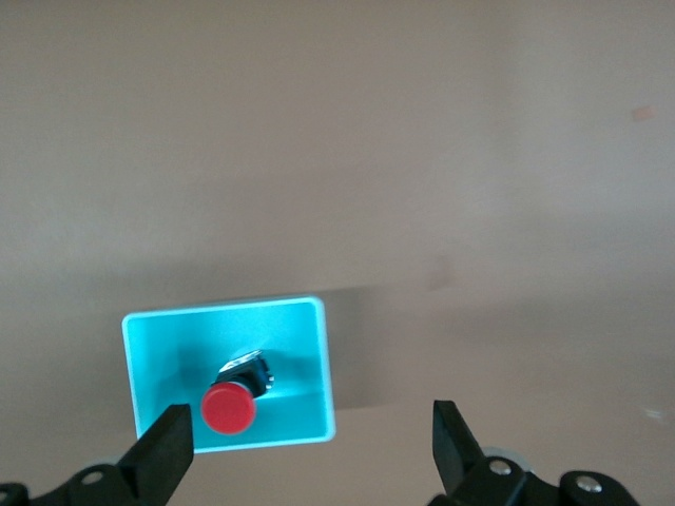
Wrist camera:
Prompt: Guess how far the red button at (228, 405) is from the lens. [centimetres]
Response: around 29 cm

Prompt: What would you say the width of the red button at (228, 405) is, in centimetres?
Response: around 4 cm

